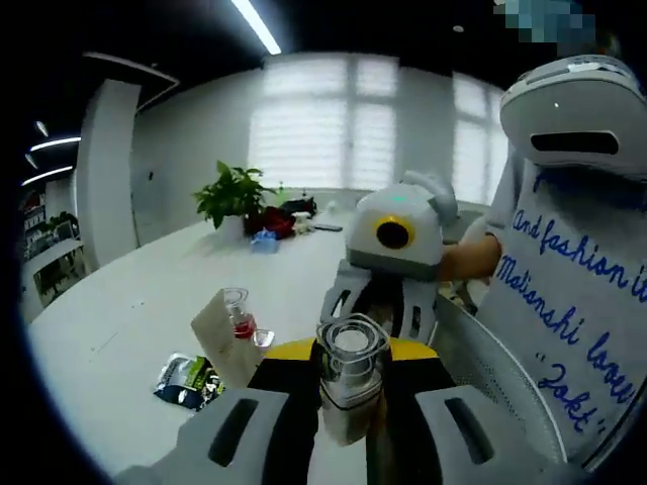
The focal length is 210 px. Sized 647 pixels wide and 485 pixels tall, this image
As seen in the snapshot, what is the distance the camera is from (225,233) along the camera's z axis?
898mm

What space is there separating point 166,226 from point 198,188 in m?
0.818

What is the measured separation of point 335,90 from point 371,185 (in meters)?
1.204

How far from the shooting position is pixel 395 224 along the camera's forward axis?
14.2cm

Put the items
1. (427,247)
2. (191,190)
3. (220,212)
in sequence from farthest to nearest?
1. (191,190)
2. (220,212)
3. (427,247)

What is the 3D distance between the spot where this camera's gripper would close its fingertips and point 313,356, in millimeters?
35

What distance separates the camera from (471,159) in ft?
6.882

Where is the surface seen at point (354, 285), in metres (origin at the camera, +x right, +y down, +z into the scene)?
(0.008, 0.030, 0.173)

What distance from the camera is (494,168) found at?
6.930 feet

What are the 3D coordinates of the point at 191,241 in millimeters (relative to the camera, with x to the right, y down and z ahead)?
(-777, -31, 884)

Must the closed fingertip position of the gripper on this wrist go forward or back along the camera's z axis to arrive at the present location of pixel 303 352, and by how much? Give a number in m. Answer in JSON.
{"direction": "back", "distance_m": 0.029}

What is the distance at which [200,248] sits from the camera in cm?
81.4

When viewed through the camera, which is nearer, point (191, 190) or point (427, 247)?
point (427, 247)

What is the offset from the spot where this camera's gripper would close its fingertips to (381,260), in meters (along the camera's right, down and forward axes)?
(0.032, -0.041, 0.043)

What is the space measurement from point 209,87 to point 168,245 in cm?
241.9

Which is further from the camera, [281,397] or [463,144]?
[463,144]

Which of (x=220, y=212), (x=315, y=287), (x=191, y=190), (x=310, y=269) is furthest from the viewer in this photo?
(x=191, y=190)

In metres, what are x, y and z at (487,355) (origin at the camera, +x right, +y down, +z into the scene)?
(0.143, 0.107, 0.159)

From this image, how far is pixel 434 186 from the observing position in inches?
6.24

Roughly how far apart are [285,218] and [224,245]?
37.9cm

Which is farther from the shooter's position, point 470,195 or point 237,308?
point 470,195

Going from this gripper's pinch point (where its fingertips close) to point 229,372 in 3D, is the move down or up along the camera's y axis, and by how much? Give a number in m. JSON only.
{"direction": "down", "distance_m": 0.075}

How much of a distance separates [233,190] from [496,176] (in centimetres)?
286.4

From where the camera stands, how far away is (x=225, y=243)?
0.895 m

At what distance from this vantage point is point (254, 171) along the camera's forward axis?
102.1 centimetres

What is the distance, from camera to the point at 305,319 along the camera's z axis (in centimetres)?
43.9

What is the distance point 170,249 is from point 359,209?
3.420 ft
